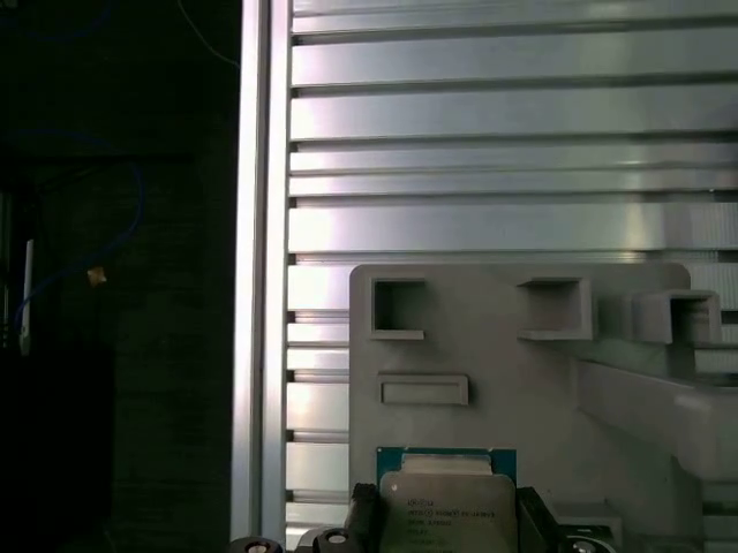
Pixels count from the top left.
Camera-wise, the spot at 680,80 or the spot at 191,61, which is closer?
The spot at 680,80 is the nearer one.
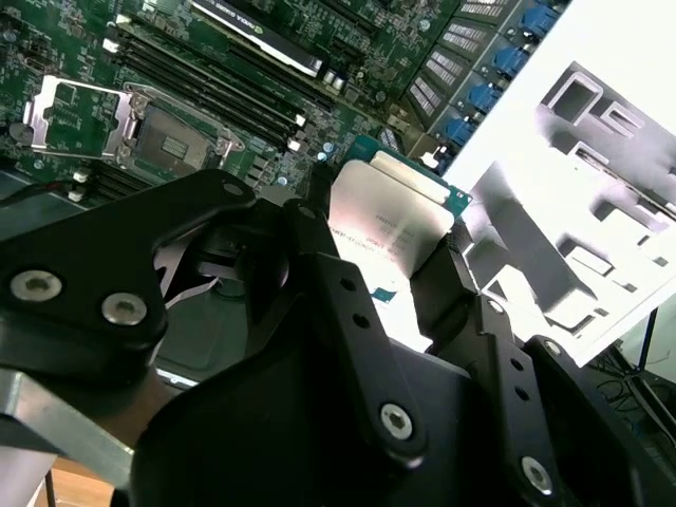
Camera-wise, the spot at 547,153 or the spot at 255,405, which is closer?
The spot at 255,405 is the nearer one.
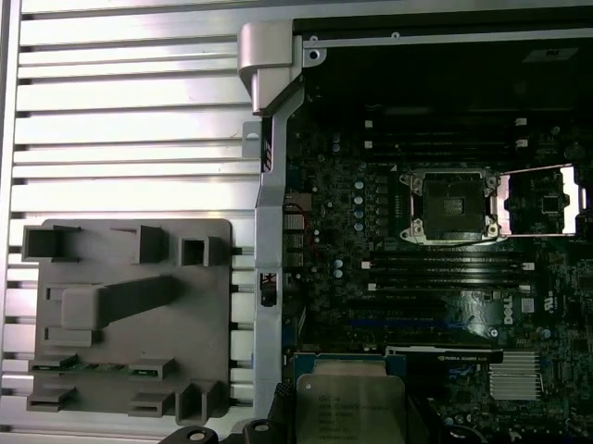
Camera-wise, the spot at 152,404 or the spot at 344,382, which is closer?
The spot at 344,382 is the nearer one.
